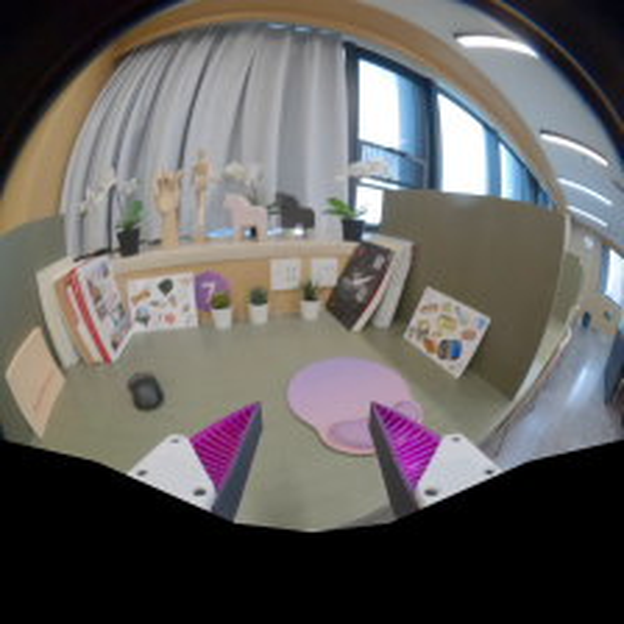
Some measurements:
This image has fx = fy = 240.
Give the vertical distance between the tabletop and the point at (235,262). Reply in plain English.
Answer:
It's 16.8 cm up.
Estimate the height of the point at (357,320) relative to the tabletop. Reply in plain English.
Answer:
Its height is 3.2 cm.
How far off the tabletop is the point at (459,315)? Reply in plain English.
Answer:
It's 11.6 cm up.
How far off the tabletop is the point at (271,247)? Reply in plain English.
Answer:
It's 20.3 cm up.
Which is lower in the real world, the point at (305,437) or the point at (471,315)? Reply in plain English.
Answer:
It's the point at (305,437).
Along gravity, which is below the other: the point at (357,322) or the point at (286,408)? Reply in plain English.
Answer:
The point at (286,408) is lower.
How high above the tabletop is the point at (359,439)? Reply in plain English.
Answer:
Its height is 1.6 cm.
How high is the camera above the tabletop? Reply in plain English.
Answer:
The camera is at 30.7 cm.
